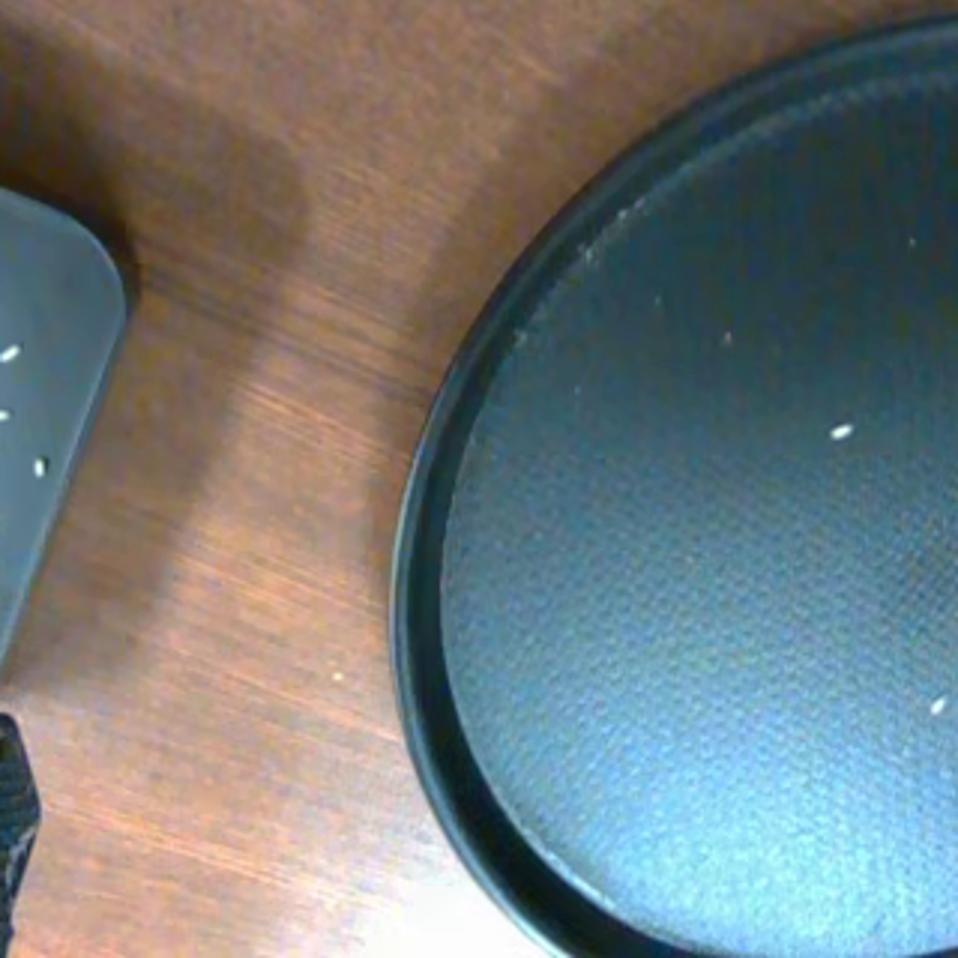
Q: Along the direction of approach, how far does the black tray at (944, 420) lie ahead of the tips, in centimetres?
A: 21.8 cm forward.
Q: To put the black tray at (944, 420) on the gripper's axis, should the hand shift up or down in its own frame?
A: In the end effector's frame, pointing straight at the black tray at (944, 420) requires the gripper to move down.
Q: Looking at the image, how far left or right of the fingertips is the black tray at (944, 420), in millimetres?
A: For the black tray at (944, 420): 143 mm to the right.
